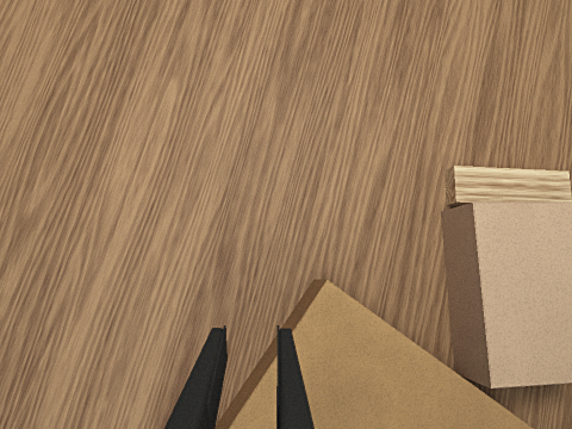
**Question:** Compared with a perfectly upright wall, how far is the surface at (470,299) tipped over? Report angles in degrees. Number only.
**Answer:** 0

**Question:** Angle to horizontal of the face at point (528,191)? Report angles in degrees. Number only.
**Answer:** 0

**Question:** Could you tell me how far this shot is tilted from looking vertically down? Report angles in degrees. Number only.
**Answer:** 12

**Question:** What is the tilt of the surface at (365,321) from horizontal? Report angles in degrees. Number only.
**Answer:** 0

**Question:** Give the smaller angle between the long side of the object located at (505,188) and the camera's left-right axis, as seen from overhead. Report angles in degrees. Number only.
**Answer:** 1

